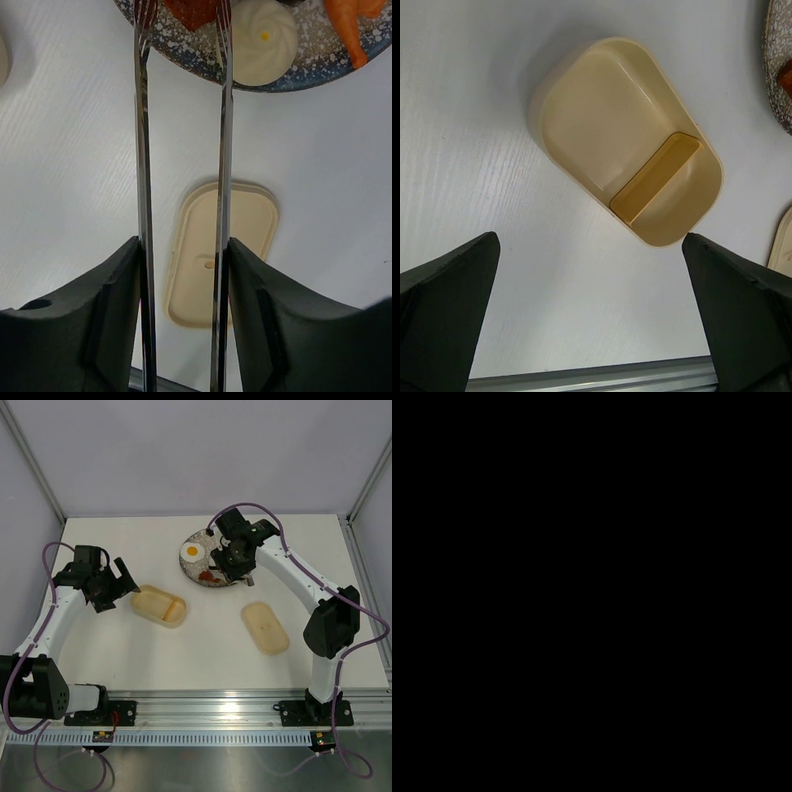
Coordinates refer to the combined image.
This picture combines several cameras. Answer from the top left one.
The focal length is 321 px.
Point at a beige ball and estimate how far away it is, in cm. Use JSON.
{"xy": [264, 28], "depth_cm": 21.0}
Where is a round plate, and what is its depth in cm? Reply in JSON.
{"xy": [306, 74], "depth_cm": 25.4}
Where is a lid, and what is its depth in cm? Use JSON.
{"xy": [249, 237], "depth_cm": 33.1}
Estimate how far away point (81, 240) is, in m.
0.327
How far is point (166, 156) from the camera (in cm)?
29.4
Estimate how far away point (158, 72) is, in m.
0.262
